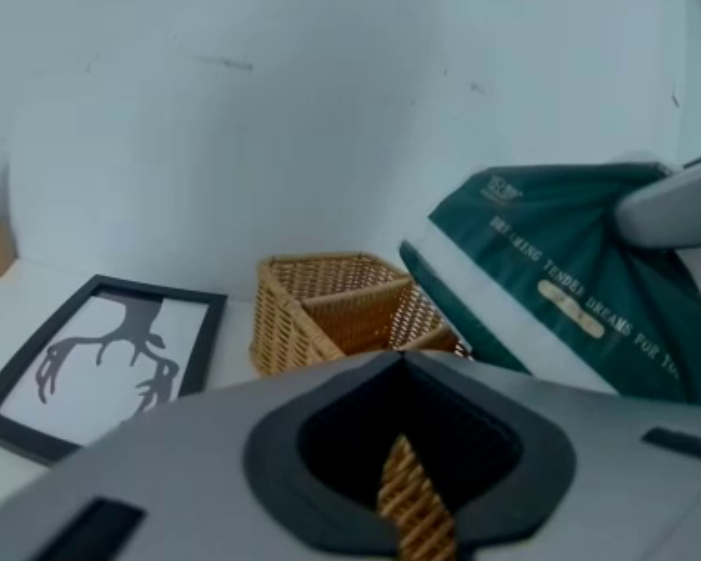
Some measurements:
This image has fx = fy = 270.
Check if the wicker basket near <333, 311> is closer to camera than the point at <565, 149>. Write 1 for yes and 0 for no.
1
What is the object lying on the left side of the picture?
A black-framed picture
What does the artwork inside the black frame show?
It shows a dark deer head silhouette with branching antlers on a white background.
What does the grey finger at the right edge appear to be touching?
A green pack with printed lettering
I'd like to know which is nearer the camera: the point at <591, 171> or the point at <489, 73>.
the point at <591, 171>
